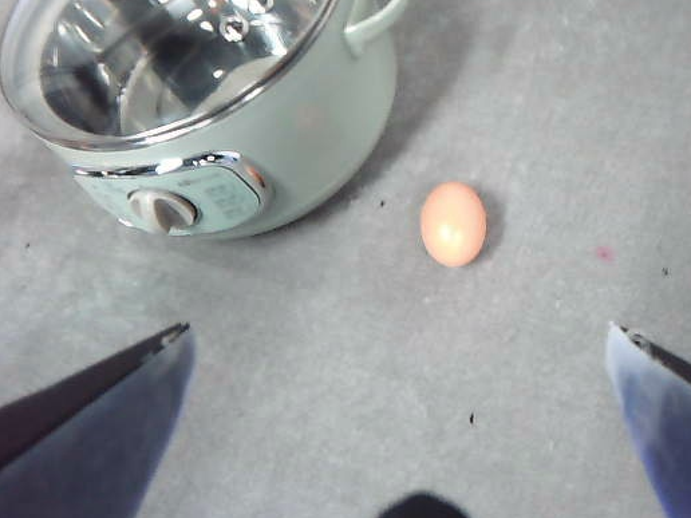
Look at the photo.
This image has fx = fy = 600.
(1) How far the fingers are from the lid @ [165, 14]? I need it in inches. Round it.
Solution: About 16 in.
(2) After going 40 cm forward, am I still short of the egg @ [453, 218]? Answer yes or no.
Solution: No.
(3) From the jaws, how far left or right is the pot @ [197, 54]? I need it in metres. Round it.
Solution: Left: 0.17 m.
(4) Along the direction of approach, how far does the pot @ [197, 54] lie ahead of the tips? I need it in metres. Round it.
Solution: About 0.37 m.
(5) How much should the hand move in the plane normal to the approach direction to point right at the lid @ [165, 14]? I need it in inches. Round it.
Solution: Left: 7 in, up: 2 in.
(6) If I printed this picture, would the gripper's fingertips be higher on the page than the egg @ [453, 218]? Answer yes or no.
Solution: No.
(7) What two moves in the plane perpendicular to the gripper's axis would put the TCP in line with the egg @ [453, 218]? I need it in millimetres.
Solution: Right: 25 mm, down: 61 mm.
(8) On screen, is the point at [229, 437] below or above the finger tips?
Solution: Below.
